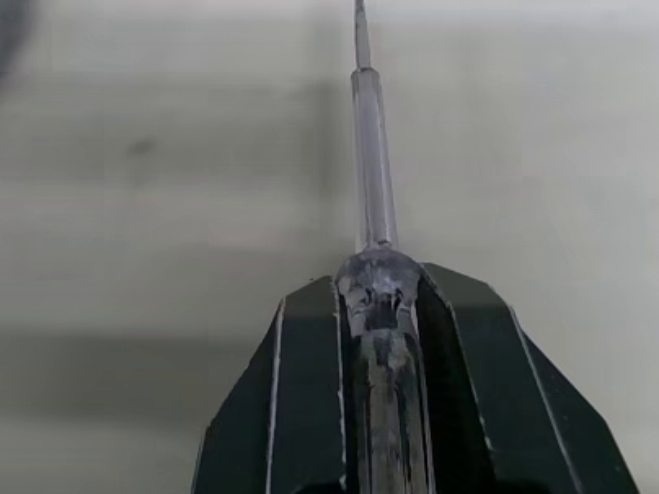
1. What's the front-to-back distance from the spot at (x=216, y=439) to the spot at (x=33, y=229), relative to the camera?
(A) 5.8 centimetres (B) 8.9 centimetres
(A)
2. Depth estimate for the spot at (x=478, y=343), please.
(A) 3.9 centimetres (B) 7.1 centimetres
(B)
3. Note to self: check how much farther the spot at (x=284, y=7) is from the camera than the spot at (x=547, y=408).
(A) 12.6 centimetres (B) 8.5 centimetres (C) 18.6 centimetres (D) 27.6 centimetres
(B)
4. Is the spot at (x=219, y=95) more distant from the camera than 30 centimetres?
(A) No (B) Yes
(A)
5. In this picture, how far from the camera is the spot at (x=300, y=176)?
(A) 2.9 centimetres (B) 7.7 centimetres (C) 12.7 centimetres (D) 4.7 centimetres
(C)
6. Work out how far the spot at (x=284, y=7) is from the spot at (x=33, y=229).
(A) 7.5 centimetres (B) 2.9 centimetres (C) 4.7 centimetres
(A)
